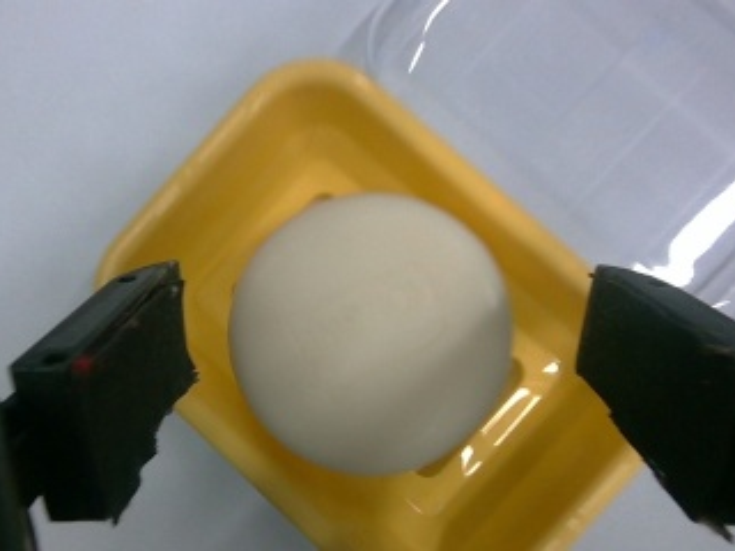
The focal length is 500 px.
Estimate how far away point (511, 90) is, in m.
0.16
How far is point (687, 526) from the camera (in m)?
0.15
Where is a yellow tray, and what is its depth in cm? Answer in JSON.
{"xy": [311, 127], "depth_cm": 14.7}
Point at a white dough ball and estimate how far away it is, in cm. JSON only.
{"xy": [370, 331], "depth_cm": 10.1}
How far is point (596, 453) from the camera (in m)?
0.12
